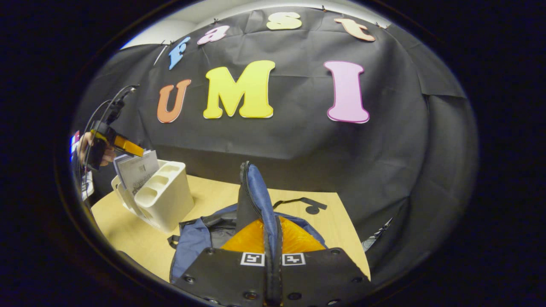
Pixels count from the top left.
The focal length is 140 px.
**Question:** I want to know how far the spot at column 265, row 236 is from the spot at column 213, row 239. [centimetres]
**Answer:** 29.6 cm.

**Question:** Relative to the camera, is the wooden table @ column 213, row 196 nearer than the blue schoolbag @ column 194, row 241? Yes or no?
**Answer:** No.

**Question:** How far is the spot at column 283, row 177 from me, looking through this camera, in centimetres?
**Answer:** 60.5 cm.

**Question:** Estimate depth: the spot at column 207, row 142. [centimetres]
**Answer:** 62.7 cm.

